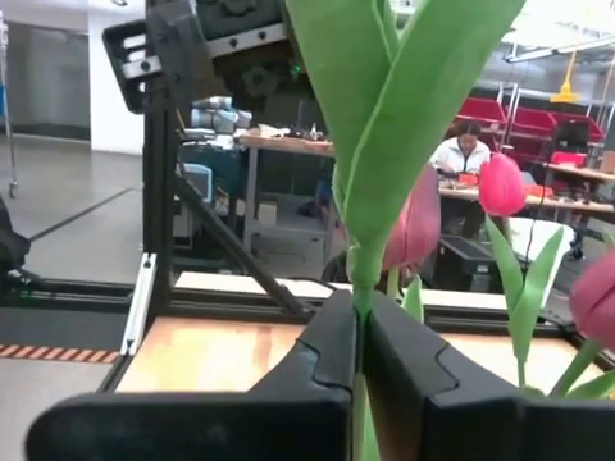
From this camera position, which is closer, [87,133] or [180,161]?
[180,161]

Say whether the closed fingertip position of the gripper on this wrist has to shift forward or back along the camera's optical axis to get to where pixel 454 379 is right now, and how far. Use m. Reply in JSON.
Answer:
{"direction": "back", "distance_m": 0.049}

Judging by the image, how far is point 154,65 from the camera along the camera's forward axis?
279mm

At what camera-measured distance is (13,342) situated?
192.1cm

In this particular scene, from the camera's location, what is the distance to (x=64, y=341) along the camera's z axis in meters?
1.967

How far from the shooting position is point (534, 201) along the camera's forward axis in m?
3.083

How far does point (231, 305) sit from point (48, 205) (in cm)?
384.1

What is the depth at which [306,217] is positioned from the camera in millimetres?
3195

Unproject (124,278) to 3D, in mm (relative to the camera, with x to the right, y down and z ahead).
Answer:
(-1175, 310, 2686)

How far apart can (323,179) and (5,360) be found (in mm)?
2165

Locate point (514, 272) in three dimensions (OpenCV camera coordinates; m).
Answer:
(0.152, 0.031, 0.296)

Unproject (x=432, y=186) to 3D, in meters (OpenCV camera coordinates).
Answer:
(0.057, -0.020, 0.185)

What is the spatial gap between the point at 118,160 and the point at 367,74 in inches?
222.57

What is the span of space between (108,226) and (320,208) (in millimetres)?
1861

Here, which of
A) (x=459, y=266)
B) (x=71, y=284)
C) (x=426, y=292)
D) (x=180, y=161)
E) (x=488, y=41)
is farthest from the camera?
(x=459, y=266)

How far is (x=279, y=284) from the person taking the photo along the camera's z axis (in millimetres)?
687

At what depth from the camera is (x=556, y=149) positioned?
4.040 metres

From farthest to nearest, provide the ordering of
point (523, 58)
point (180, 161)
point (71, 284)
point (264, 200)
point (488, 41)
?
1. point (523, 58)
2. point (264, 200)
3. point (71, 284)
4. point (180, 161)
5. point (488, 41)

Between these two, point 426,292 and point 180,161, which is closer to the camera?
point 180,161

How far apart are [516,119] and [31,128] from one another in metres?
5.137

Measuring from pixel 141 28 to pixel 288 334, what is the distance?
493mm

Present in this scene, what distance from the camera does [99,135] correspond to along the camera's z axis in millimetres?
4705

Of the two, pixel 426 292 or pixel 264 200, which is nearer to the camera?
pixel 426 292

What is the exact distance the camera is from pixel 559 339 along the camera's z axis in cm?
72.9

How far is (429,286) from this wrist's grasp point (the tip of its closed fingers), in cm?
253.4

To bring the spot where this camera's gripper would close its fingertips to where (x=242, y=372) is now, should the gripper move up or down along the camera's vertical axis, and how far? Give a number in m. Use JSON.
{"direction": "down", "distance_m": 0.172}

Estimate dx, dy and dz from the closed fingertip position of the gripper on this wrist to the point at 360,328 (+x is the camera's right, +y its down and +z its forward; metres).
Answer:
(-0.003, 0.001, -0.024)
